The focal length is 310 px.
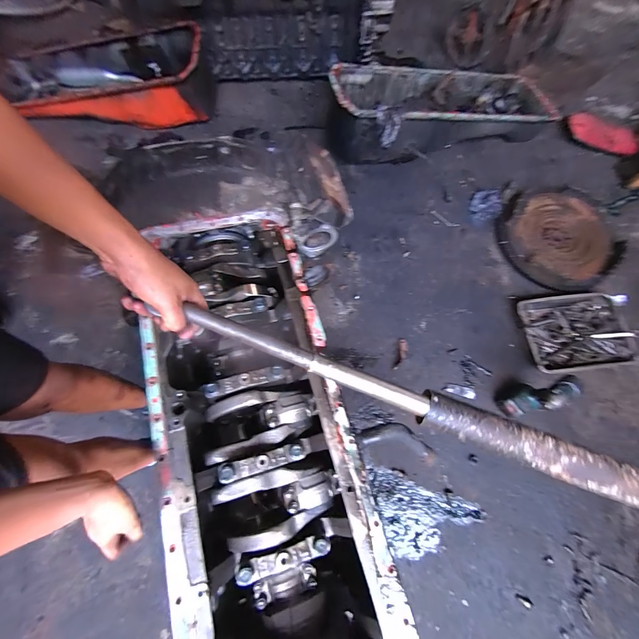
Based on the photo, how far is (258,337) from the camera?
375mm

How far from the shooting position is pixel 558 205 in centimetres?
139.8

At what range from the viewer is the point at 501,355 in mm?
1212

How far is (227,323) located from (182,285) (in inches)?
2.65

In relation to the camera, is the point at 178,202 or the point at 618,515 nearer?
the point at 178,202

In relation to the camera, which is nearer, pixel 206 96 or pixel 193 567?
pixel 193 567

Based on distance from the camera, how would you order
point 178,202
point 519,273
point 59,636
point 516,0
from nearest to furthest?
point 178,202, point 59,636, point 519,273, point 516,0

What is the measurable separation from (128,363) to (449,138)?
174.8cm

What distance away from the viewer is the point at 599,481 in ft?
1.188

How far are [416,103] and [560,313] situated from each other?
3.958 feet

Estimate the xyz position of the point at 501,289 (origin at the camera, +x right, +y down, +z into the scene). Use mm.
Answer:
(787, -128, 1327)

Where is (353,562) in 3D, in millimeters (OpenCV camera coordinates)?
(83, 588, 744)

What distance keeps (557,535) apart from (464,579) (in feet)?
1.172

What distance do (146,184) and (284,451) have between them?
60.3 cm

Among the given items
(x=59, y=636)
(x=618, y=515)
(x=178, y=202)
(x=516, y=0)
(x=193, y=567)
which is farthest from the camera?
(x=516, y=0)

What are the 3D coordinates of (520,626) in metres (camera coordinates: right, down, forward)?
(0.612, 0.934, 0.936)

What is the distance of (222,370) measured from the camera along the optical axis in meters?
0.770

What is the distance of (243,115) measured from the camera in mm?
1742

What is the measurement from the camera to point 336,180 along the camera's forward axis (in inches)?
29.19

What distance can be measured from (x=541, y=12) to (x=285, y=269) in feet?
7.597

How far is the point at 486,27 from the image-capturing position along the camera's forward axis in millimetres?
1651

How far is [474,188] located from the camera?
148.7cm

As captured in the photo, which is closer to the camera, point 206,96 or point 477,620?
point 477,620
